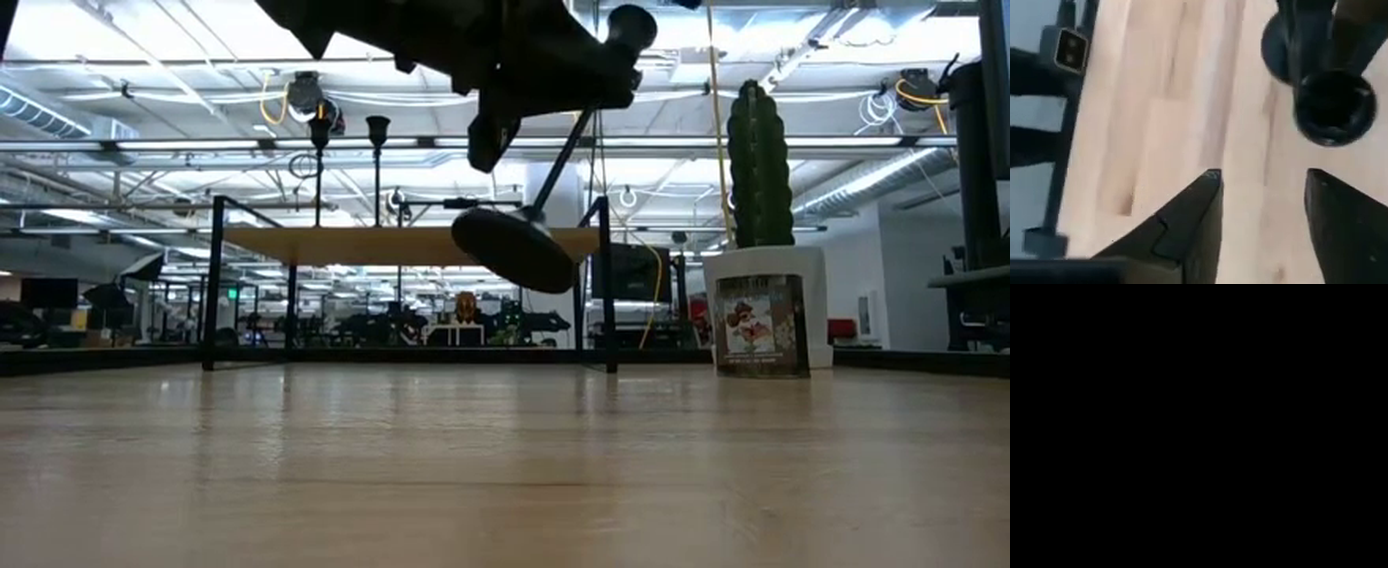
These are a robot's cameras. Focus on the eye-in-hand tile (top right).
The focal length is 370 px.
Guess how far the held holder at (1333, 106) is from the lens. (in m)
The depth is 0.155 meters.
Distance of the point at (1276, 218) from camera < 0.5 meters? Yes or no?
Yes
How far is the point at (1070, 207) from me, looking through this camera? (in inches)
Roughly 17.5 inches from the viewpoint.
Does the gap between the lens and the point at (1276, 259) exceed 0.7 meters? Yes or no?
No
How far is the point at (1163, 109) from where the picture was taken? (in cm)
About 41.5 centimeters.
